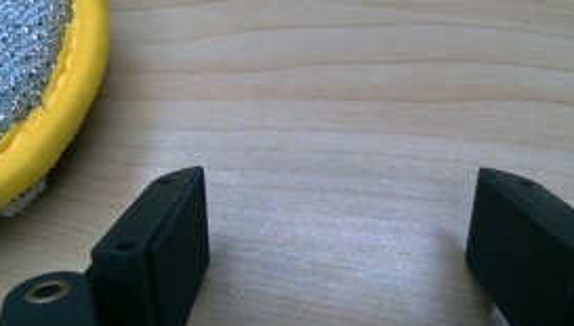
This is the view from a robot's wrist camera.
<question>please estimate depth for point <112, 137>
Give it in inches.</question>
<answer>approximately 5.1 in</answer>
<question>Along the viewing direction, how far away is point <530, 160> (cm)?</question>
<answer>approximately 12.1 cm</answer>
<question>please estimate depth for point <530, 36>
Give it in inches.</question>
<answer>approximately 5.7 in</answer>
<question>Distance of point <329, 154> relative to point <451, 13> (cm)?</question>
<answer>approximately 6.8 cm</answer>
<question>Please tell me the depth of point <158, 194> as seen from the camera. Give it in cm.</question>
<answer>approximately 8.2 cm</answer>
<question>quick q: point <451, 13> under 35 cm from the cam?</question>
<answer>yes</answer>
